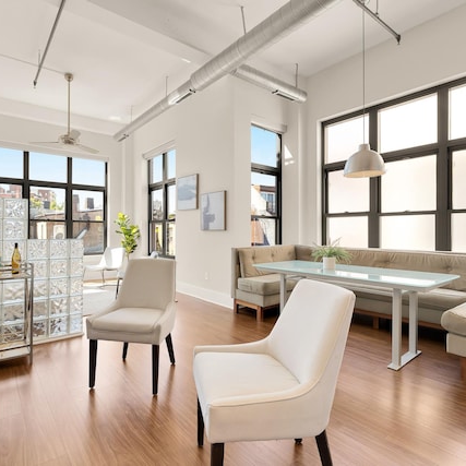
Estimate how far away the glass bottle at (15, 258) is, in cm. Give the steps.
Opposite edges: (17, 242), (15, 274)
Actual size ≈ 27.3 cm
Size in pixels = √((17 − 15)² + (274 − 242)²) = 32 px
Focal length ≈ 310 px
Distance = focal length × actual size ÷ size in pixels = 310 × 27.3 ÷ 32 = 264.5 cm
